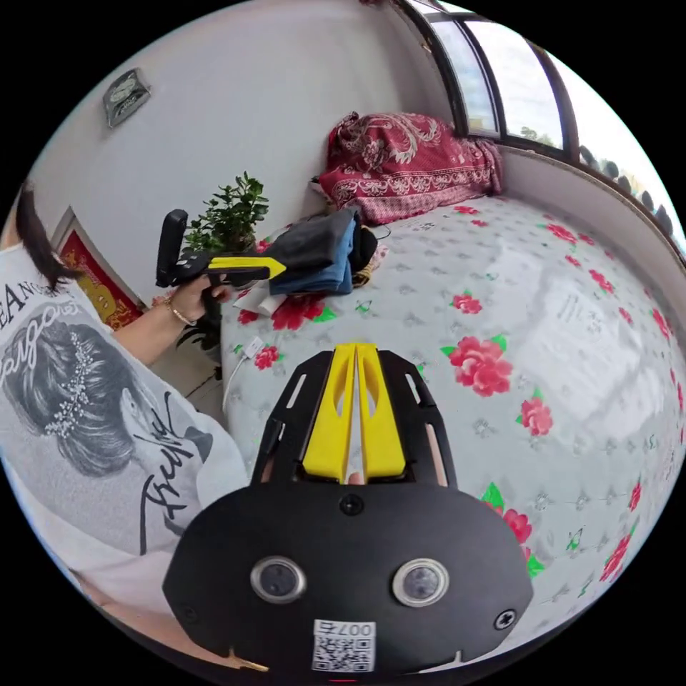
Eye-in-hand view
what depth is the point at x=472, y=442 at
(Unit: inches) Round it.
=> 9 in
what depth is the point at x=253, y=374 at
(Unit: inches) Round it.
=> 16 in
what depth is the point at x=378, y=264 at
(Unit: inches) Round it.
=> 21 in
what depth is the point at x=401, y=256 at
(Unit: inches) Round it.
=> 21 in
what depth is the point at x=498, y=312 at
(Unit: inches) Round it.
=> 13 in
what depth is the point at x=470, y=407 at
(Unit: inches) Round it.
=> 10 in
